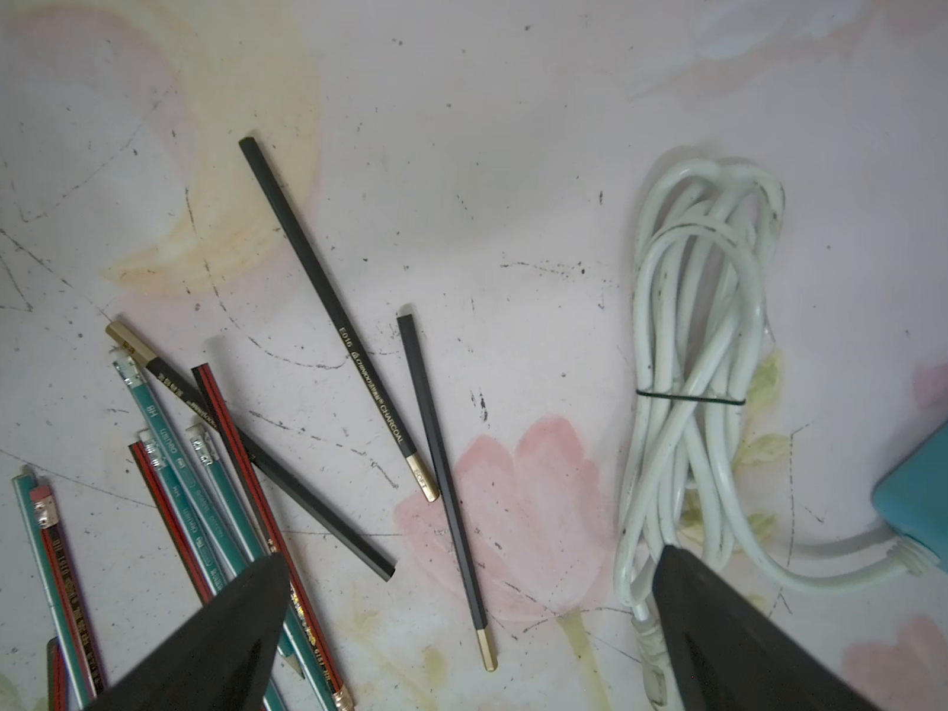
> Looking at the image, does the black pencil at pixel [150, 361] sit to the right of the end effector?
no
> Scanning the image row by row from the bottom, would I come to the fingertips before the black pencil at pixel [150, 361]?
yes
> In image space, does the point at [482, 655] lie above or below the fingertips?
below
